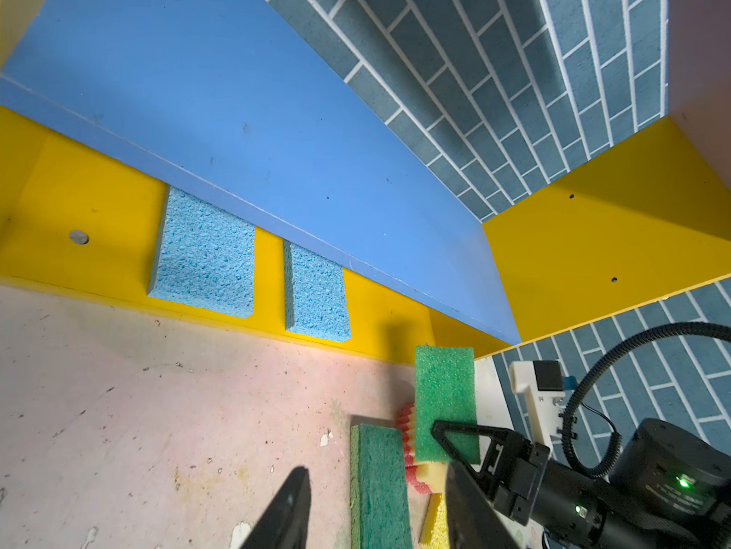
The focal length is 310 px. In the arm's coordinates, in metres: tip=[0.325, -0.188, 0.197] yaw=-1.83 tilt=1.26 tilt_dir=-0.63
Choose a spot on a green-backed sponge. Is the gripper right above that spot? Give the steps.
Green-backed sponge: at (379, 488)
Spot straight below the gripper: (147, 514)
Gap right in the image ≈ 0.194 m
Gap up in the image ≈ 0.027 m
Image right, in the arm's axes = (cos(yaw), sin(yaw)) = (cos(-1.83), sin(-1.83)) = (-0.256, -0.967)
Image up, in the arm's axes = (-sin(yaw), cos(yaw)) = (0.967, -0.256)
Move = gap right × image right + gap up × image up = 0.194 × (-0.256, -0.967) + 0.027 × (0.967, -0.256) = (-0.024, -0.195) m
Goal = tip + move = (0.325, -0.188) + (-0.024, -0.195) = (0.301, -0.383) m
Distance to move = √((-0.024)² + (-0.195)²) = 0.196 m
Lined up (within 0.02 m)? 0.196 ≥ 0.02, so no
